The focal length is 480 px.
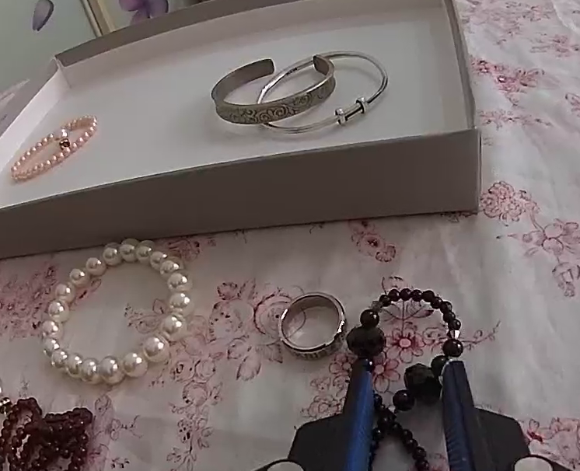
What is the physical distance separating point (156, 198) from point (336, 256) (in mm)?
71

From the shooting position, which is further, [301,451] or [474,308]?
[474,308]

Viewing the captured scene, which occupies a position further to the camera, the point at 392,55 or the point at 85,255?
the point at 392,55

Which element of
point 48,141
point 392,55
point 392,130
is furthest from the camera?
point 48,141

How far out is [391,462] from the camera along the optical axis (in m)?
0.111

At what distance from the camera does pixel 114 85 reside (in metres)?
0.340

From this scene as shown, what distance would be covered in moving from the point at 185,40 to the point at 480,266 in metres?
0.288

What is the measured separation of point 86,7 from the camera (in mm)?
1381

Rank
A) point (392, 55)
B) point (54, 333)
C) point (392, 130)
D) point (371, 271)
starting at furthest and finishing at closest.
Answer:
1. point (392, 55)
2. point (392, 130)
3. point (54, 333)
4. point (371, 271)

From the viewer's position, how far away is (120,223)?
7.48 inches

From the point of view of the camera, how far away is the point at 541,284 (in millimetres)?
131

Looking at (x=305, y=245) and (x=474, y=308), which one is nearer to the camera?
(x=474, y=308)

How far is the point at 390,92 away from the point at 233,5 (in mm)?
166

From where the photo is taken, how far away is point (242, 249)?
0.588 ft

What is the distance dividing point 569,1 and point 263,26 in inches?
8.57

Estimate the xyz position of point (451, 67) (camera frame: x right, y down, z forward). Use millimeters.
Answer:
(76, -84, 217)

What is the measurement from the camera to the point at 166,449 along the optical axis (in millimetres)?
133

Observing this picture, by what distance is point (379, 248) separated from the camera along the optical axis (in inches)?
6.33

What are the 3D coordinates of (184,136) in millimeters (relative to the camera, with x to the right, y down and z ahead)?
(-58, -52, 250)

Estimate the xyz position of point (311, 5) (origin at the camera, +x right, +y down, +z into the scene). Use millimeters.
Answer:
(8, -158, 305)

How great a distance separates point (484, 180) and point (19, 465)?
0.199 metres

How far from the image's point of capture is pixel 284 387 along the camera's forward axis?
13.6 cm

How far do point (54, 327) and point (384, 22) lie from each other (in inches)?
9.89
